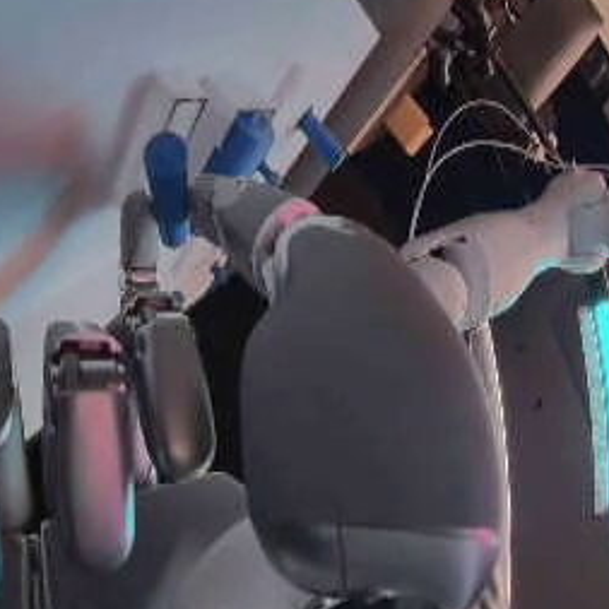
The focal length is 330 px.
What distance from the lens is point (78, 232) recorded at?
0.12 meters

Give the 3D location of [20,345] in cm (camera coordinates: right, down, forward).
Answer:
(-15.2, 2.0, 13.0)

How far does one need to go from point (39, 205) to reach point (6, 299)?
0.04m

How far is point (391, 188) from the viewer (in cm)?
268.1

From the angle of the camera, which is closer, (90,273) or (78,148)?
(78,148)

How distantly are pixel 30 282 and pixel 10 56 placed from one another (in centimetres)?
9.2

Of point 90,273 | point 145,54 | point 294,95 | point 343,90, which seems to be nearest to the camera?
point 145,54

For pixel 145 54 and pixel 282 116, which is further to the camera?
pixel 282 116

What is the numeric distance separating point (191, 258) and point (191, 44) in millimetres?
204

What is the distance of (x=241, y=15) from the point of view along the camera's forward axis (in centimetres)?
11.2

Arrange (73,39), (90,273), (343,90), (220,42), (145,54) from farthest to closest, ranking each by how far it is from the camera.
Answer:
(343,90) → (90,273) → (220,42) → (145,54) → (73,39)

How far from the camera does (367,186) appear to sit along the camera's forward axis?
8.653 feet

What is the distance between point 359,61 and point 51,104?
0.31m

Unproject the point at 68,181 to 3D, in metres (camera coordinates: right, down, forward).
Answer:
(-0.083, -0.036, 0.092)

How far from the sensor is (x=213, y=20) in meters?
0.10

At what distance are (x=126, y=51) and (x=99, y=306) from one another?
0.15m

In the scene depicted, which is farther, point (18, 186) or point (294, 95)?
point (294, 95)

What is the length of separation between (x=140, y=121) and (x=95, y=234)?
5.5cm

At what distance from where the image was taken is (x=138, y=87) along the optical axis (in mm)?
93

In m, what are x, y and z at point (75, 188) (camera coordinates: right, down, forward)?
(-0.085, -0.036, 0.098)

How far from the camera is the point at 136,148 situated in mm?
115

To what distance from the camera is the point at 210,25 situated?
10.1 centimetres

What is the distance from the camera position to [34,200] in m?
0.08
